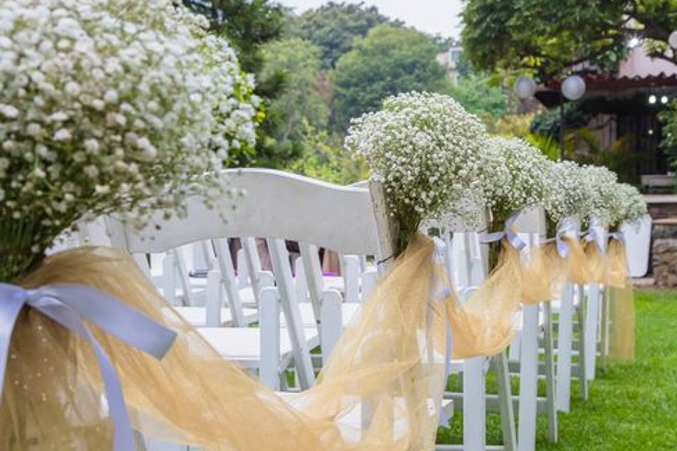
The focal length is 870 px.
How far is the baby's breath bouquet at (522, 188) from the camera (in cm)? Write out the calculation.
Edge pixels: (500, 135), (500, 229)
Actual size: about 30.1 cm
Size in the image = 229 - 135 = 94 px
Distance = focal length * actual size / size in the image = 870 * 30.1 / 94 = 278.6 cm
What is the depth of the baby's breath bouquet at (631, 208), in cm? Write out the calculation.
Edge pixels: (619, 182), (619, 226)
Actual size: about 29.4 cm
Size in the image = 226 - 182 = 44 px
Distance = focal length * actual size / size in the image = 870 * 29.4 / 44 = 581.3 cm
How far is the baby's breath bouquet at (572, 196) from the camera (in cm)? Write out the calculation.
Edge pixels: (559, 161), (559, 224)
Actual size: about 30.9 cm
Size in the image = 224 - 161 = 63 px
Distance = focal length * actual size / size in the image = 870 * 30.9 / 63 = 426.7 cm
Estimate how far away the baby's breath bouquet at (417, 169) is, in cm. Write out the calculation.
Edge pixels: (389, 96), (468, 211)
Actual size: about 29.2 cm
Size in the image = sqrt((468 - 389)^2 + (211 - 96)^2) = 140 px
Distance = focal length * actual size / size in the image = 870 * 29.2 / 140 = 181.5 cm
